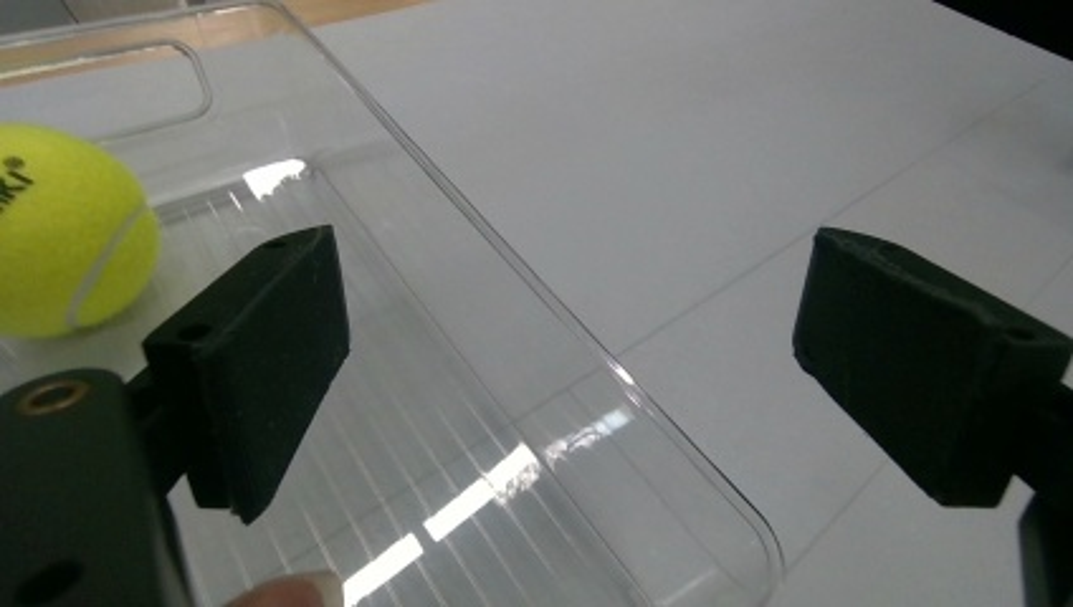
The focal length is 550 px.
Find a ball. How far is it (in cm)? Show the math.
Location: (64, 233)
Edges: (80, 140), (80, 330)
Size in pixels = 330 − 140 = 190 px
Actual size ≈ 5.9 cm
Distance from the camera = focal length × actual size ÷ size in pixels = 550 × 5.9 ÷ 190 = 17.1 cm
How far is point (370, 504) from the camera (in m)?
0.158
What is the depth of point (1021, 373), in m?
0.063
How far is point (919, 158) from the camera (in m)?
0.338
